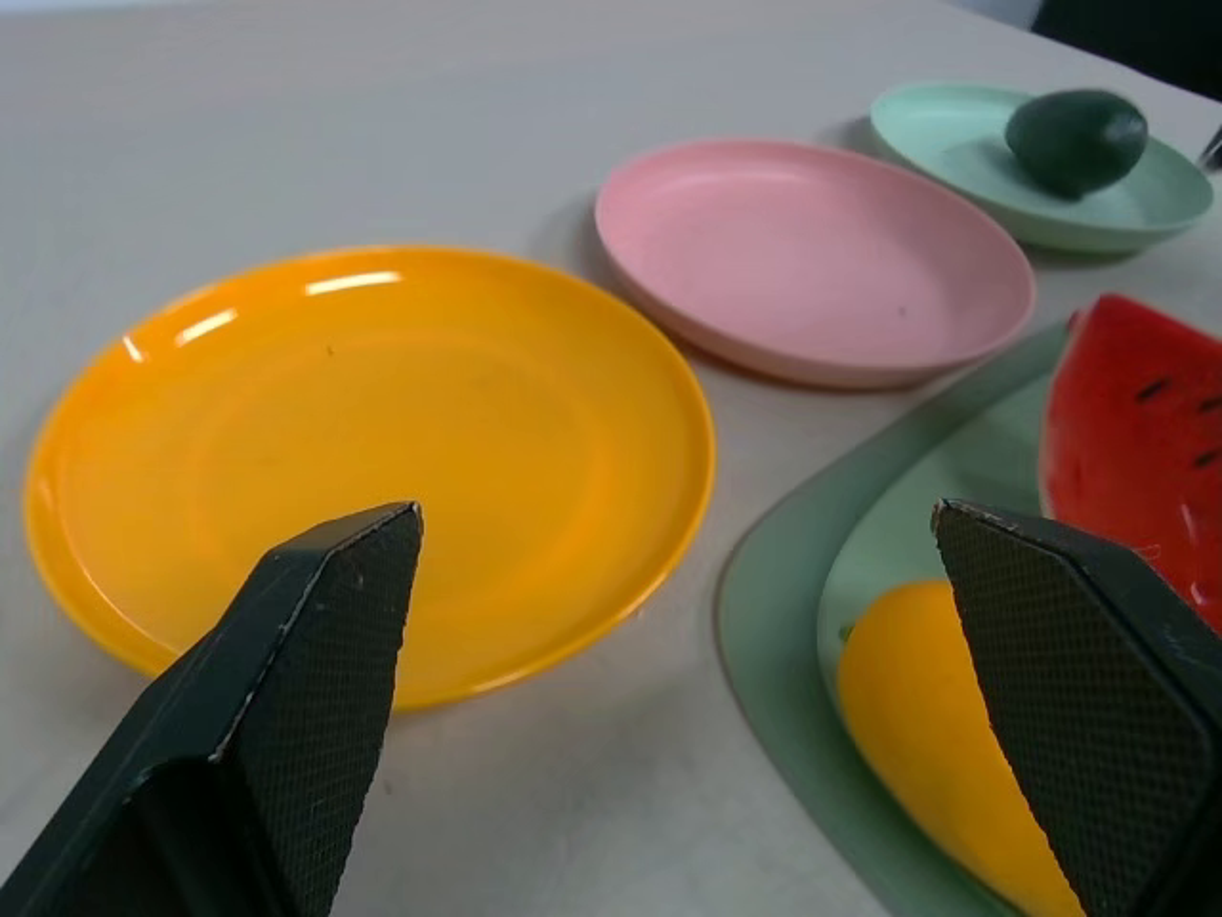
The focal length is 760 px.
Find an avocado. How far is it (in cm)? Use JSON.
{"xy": [1075, 138], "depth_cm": 41.1}
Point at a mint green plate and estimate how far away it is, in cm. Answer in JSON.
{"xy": [953, 142], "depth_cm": 46.5}
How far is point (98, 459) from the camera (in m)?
0.220
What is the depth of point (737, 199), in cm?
38.7
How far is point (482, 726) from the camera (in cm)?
18.3
